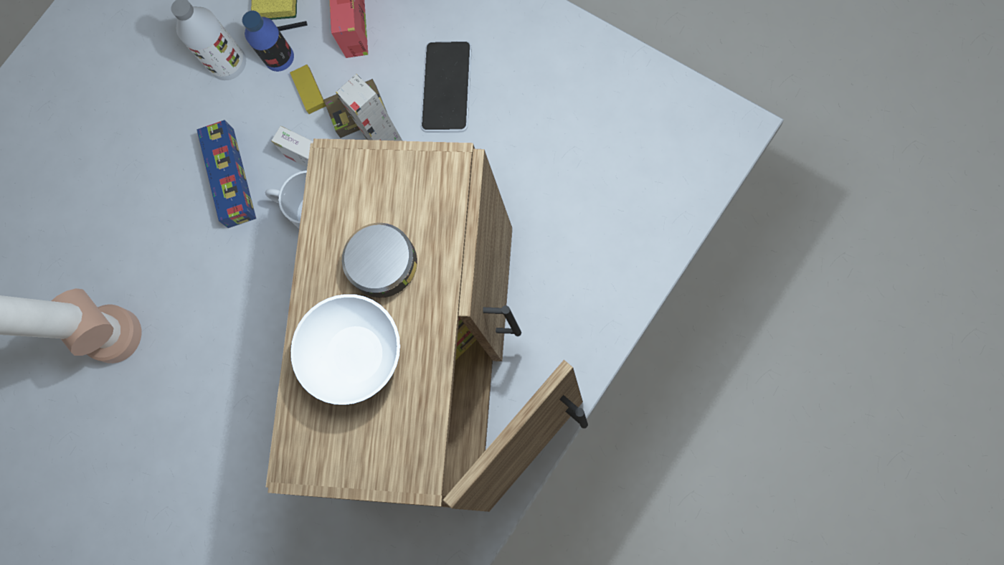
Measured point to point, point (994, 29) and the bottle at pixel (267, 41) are 1.73 m apart.
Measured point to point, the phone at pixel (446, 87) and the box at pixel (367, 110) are 0.21 m apart.
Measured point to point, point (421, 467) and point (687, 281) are 1.26 m apart.
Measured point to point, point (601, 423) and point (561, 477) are 0.15 m apart.
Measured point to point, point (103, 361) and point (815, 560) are 1.47 m apart.
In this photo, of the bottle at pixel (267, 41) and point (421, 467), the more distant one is the bottle at pixel (267, 41).
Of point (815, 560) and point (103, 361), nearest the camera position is point (103, 361).
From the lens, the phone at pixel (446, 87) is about 1.56 m away.
